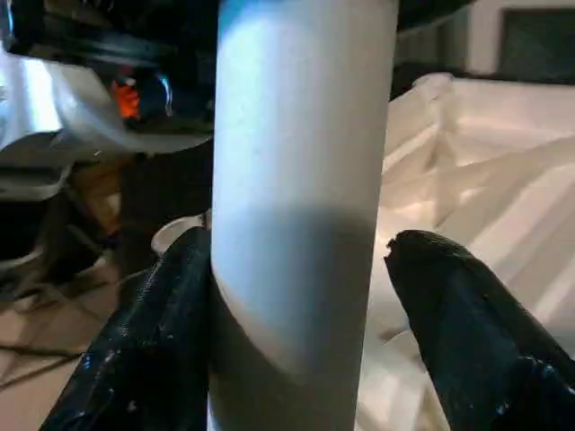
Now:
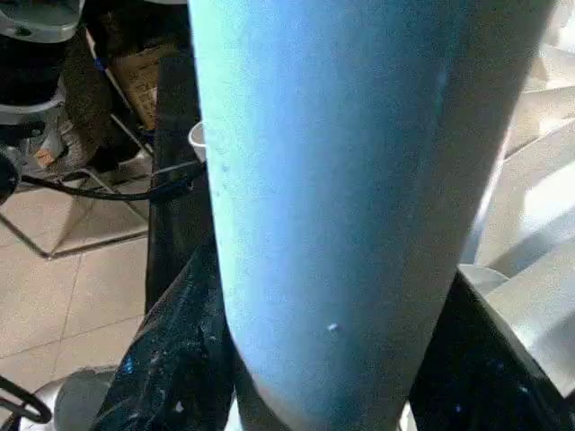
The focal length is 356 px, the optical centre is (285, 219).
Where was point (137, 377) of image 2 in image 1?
on the gripper
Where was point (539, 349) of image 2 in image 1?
hidden
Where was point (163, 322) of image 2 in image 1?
on the gripper
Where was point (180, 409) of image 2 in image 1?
on the gripper
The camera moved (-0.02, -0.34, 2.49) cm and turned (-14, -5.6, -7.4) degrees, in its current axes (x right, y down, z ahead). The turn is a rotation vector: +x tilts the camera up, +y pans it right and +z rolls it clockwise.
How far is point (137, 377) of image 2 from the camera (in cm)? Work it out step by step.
Same point in image 1: it moves with the camera, so can't triangulate
Depth ≈ 5.5 cm
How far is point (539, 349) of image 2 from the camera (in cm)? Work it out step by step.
Same point in image 1: hidden, so can't triangulate
Depth ≈ 18.9 cm
